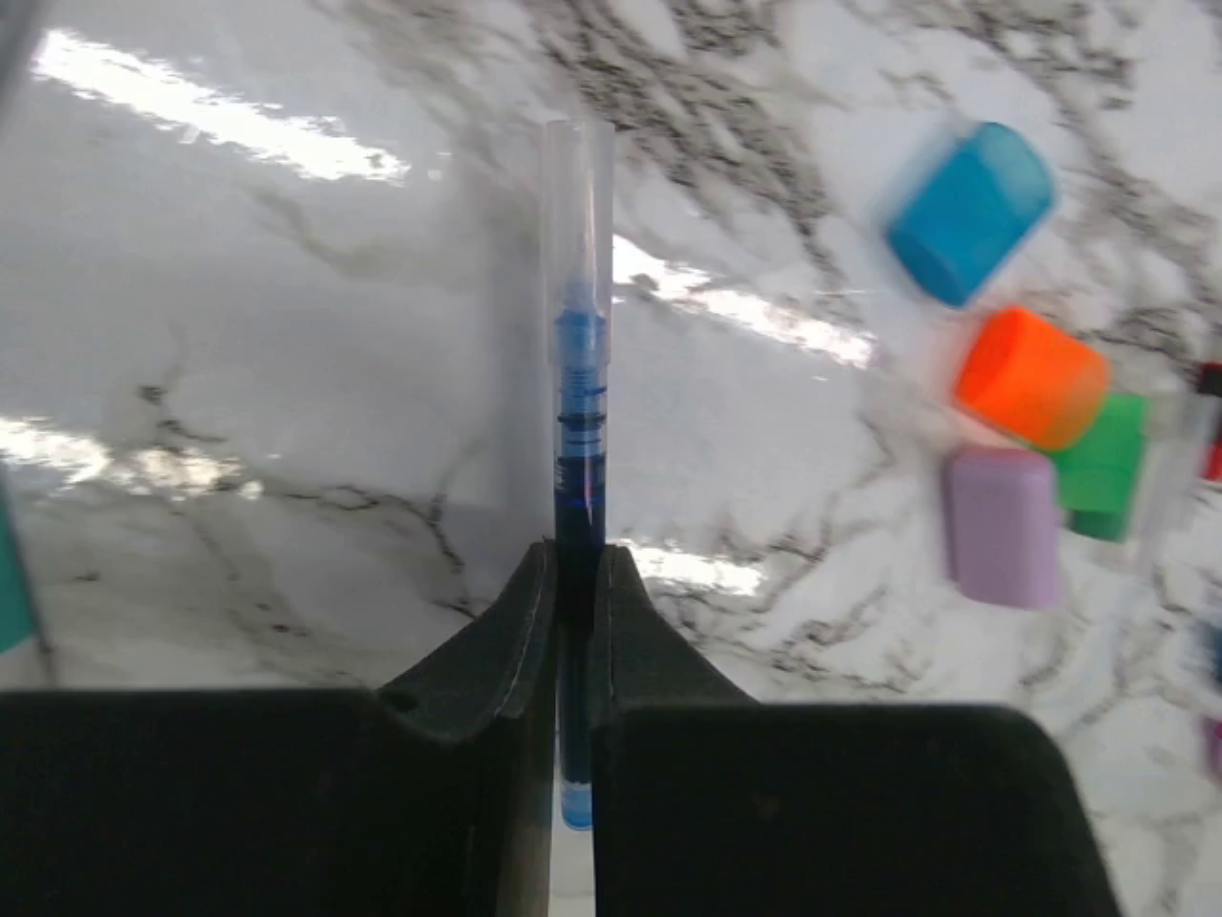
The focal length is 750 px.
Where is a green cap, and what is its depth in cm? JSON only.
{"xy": [1096, 469], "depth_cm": 19.1}
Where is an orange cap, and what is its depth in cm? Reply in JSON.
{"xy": [1033, 381], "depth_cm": 17.5}
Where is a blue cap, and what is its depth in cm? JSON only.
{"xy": [990, 190], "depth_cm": 15.7}
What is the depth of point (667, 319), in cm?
15.4
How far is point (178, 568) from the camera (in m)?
0.135
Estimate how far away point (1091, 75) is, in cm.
17.4
